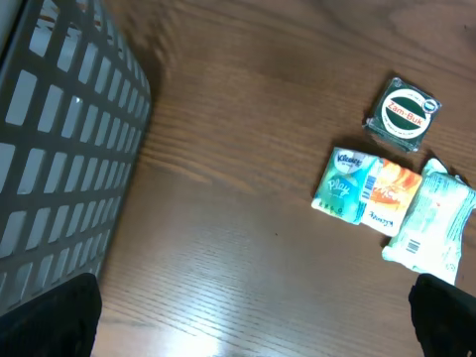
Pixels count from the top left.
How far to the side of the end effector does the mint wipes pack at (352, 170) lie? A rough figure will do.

Right 11cm.

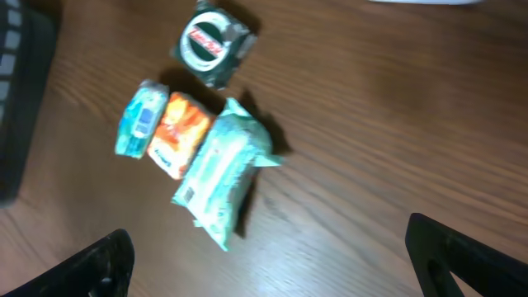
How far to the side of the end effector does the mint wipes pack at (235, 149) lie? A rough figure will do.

Left 2cm.

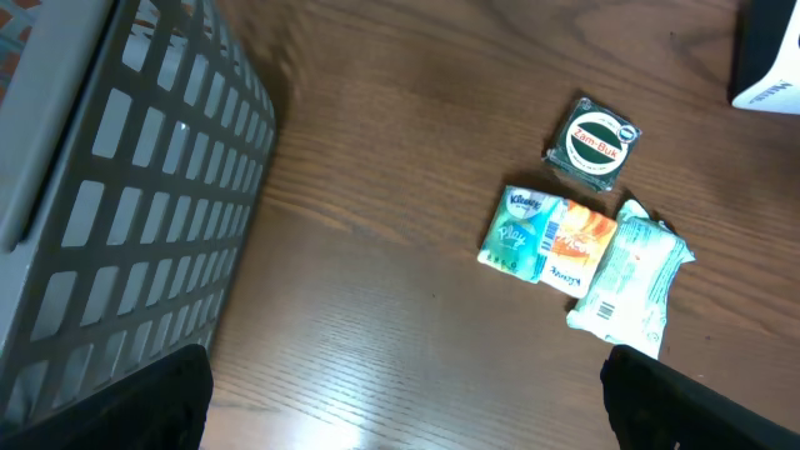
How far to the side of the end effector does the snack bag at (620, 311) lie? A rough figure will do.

Right 19cm.

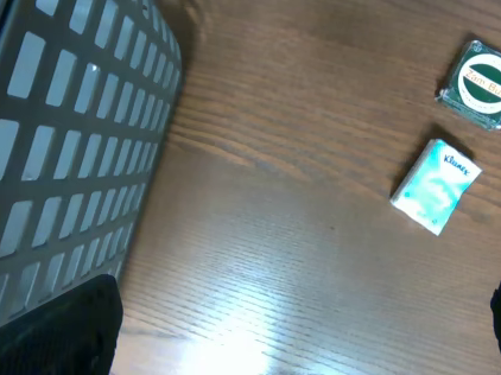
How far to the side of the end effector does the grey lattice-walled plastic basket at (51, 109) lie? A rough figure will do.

Left 12cm.

